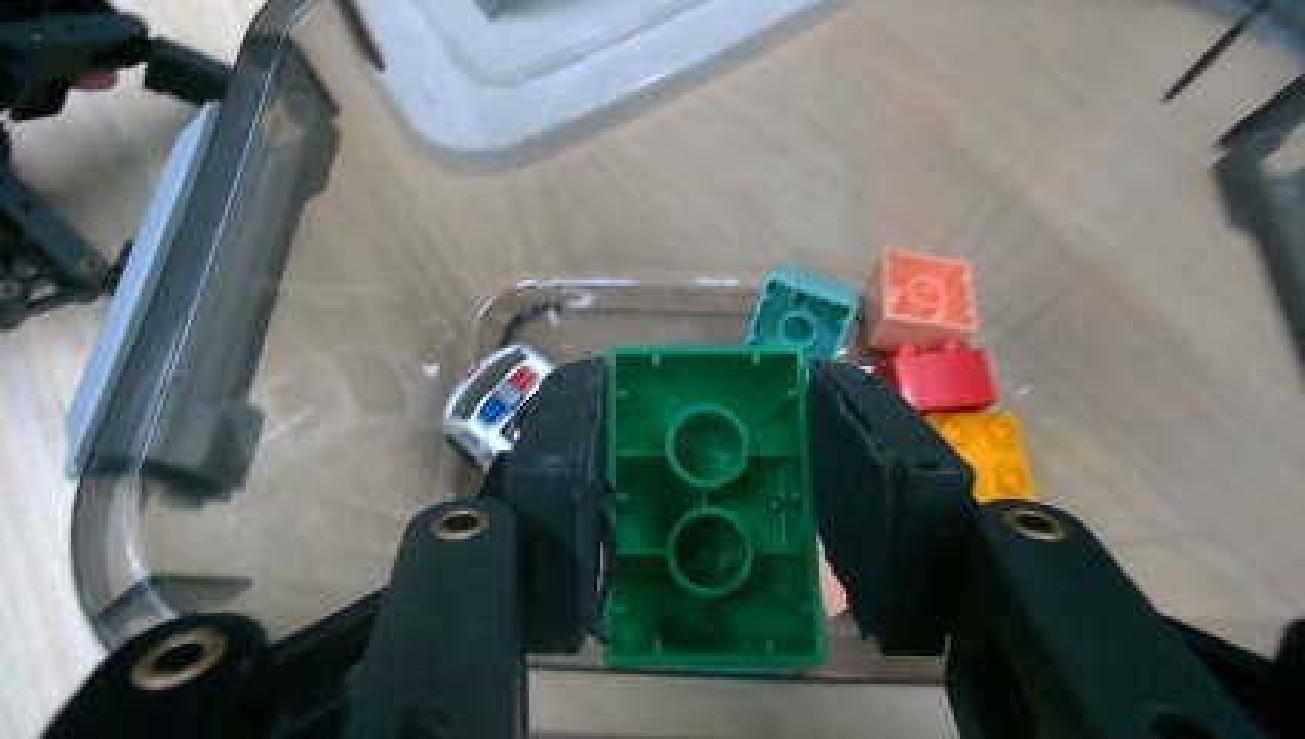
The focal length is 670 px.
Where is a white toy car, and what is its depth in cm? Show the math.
Location: (500, 383)
Edges: (465, 450), (519, 347)
Span in the image = √((519 - 465)² + (450 - 347)²) = 116 px
Physical span ≈ 3.7 cm
Depth = focal length · physical span / span in the image = 670 · 3.7 / 116 = 21.4 cm
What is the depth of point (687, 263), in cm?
27.0
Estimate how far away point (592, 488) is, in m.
0.080
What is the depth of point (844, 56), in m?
0.315
